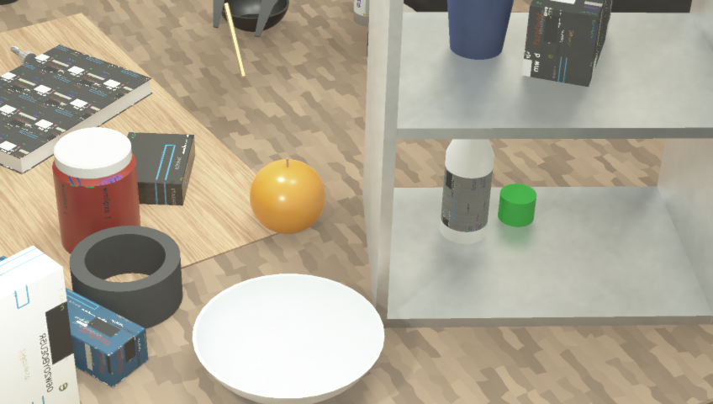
Input: What's the depth of the bowl near 288,338 in this frame? Report lengths in centimetres. A rough figure will do. Don't use digits.
Output: one hundred twenty-one centimetres
Input: distance between the bolt near 23,55 and the spot at 416,402? Report lengths in centimetres. A rough figure will do. Don't use digits.
Output: seventy-six centimetres
Input: quick check: the bottle near 467,190 or the bolt near 23,55 closer to cam?
Output: the bottle
Input: Work out which of the spot at 547,184 and the spot at 116,317 is closer to the camera.
Output: the spot at 116,317
Input: Tell me how far into the scene the spot at 416,402 sits, measured from the camera. Report lengths in centimetres. A rough figure will do. Don't use digits.
Output: one hundred fifteen centimetres
Input: Estimate the distance from the camera to the spot at 472,303. Report lengths in centimetres. A rough figure will do. Don't use digits.
Output: one hundred twenty-five centimetres
Input: Where along the depth axis is the spot at 221,356, counting from the camera? Report lengths in centimetres. A rough figure will do. Don't use digits.
Output: one hundred seventeen centimetres
